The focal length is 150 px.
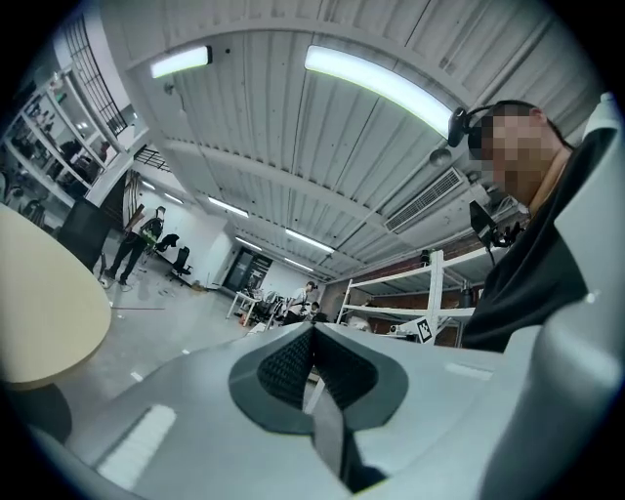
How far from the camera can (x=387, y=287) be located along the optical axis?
2.12m

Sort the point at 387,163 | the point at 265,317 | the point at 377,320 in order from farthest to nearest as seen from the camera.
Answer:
1. the point at 265,317
2. the point at 377,320
3. the point at 387,163

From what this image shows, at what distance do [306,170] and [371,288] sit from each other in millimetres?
2239

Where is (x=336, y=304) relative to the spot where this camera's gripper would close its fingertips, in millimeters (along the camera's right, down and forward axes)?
(670, 1493, 3843)

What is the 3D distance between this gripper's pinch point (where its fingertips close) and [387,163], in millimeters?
1945

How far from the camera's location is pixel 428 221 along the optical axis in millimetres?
1586

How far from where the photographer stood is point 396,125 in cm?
106.2

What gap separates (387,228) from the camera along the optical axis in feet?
6.88

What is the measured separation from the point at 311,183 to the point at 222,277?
5061mm

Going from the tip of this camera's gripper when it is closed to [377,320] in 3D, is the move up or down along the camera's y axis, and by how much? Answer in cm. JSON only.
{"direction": "down", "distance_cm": 134.2}

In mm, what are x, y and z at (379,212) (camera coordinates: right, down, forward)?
(1103, -604, 2262)

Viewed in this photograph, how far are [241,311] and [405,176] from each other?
5274 mm

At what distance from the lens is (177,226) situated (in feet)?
14.35

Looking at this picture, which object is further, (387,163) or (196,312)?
(196,312)

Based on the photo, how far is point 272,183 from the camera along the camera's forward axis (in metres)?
2.56

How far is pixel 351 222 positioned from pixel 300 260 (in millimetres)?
2841

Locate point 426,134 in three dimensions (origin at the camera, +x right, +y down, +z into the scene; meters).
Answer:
(1.107, -1.117, 0.995)

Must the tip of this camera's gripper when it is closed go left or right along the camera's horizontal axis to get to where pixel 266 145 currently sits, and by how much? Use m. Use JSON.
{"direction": "left", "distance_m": 0.681}

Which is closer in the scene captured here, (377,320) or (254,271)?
(377,320)

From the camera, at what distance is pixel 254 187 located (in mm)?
2852

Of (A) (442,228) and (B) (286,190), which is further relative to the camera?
(B) (286,190)

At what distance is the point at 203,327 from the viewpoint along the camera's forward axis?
7.595 ft

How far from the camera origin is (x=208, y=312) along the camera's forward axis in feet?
10.37

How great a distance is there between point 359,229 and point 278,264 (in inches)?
127.10

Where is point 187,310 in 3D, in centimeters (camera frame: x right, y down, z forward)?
(-277.5, 136.8, 258.3)

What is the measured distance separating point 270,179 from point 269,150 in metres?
0.44

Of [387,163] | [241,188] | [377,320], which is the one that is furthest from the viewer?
[241,188]
